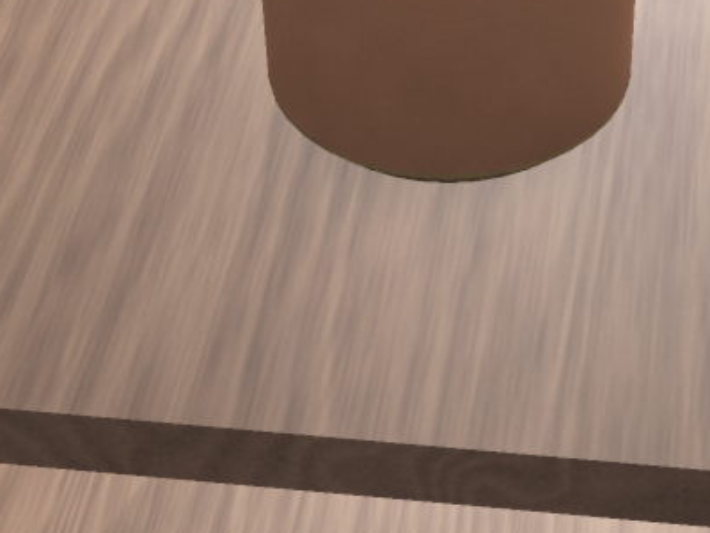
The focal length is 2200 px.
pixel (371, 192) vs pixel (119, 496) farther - Pixel (119, 496)
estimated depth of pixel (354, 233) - 0.302 m
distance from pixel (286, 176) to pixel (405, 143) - 0.020 m
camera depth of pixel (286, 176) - 0.312 m
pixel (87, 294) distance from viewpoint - 0.295 m
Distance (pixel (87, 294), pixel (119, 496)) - 0.216 m
